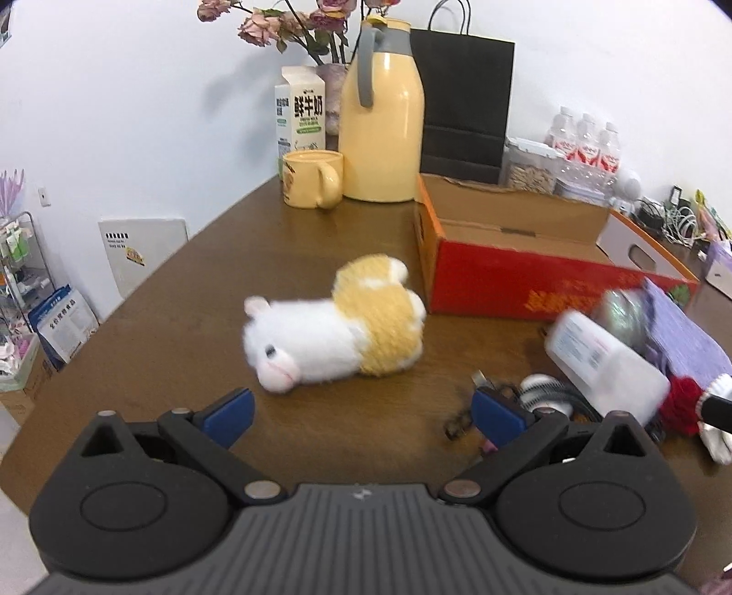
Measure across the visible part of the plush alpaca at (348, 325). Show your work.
Real size ≈ 11.5 cm
Edge pixels: (248, 361), (420, 300)
Size in the image = √((420 - 248)² + (361 - 300)²) = 182 px
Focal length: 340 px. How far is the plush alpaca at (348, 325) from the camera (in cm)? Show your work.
Depth = focal length · real size / size in the image = 340 · 11.5 / 182 = 21.5 cm
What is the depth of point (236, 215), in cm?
47.6
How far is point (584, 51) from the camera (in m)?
0.486
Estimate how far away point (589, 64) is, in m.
0.502
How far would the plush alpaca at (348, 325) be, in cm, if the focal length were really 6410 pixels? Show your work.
Depth = focal length · real size / size in the image = 6410 · 11.5 / 182 = 405.0 cm
